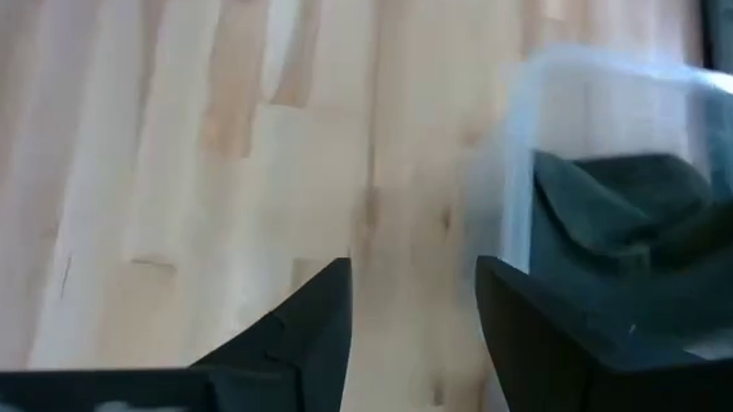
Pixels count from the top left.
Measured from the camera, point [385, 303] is 34.2 cm away.
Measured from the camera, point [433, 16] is 39.1 cm away.
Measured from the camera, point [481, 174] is 37.2 cm away.
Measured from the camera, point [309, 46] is 36.8 cm away.
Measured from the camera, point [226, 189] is 33.8 cm away.
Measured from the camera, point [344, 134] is 36.0 cm away.
